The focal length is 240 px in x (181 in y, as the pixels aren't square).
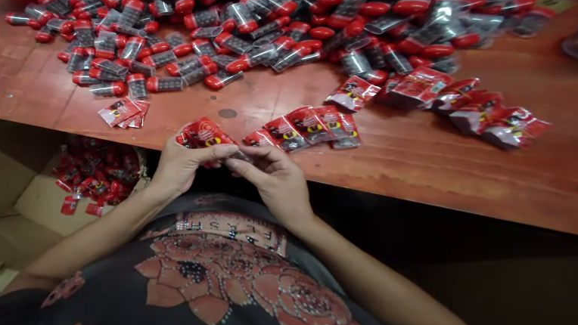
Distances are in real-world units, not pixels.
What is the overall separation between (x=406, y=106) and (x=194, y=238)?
0.432 metres

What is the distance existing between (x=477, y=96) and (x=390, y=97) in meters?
0.110

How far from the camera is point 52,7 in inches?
12.05

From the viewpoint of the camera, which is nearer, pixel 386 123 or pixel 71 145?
pixel 386 123

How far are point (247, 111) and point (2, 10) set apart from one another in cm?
71.0

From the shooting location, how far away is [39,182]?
589mm

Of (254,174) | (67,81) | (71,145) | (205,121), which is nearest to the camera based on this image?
(205,121)

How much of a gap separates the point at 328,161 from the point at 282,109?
13.3 cm

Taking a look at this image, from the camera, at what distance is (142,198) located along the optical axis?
0.845 feet

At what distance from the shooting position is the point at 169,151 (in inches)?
10.80

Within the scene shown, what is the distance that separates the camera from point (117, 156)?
2.007 feet

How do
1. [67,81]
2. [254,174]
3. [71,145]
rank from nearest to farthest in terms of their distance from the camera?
1. [254,174]
2. [67,81]
3. [71,145]

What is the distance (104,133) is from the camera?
350 mm

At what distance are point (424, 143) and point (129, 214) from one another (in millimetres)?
469

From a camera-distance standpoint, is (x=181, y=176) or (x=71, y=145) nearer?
(x=181, y=176)

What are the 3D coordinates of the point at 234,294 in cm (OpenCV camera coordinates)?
(-4.2, 12.6, 19.9)

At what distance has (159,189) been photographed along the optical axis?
0.862 ft

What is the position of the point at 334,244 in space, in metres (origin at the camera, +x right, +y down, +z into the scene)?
(0.041, 0.117, 0.338)

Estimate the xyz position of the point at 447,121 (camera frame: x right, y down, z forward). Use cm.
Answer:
(23.1, -9.5, 51.5)

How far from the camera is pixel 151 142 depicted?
14.62 inches

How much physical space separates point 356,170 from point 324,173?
0.161 feet

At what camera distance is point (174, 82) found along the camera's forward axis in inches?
15.03

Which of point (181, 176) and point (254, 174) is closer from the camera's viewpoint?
point (181, 176)
